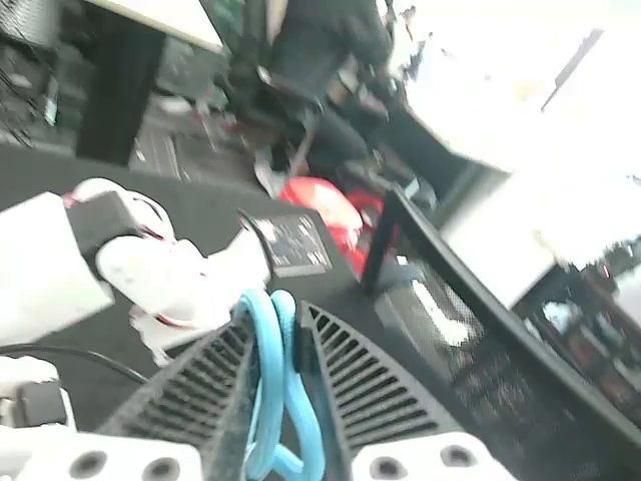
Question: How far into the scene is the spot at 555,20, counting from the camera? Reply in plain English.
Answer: Depth: 2382 mm.

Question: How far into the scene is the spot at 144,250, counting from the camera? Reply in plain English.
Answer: Depth: 262 mm.

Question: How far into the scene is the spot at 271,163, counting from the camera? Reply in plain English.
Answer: Depth: 2355 mm.

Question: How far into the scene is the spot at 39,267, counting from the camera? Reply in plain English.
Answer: Depth: 243 mm.

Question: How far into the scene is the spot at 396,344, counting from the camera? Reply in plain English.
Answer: Depth: 696 mm.

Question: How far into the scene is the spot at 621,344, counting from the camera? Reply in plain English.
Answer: Depth: 1184 mm.

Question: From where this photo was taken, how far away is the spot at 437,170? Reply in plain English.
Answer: Estimated at 2457 mm.

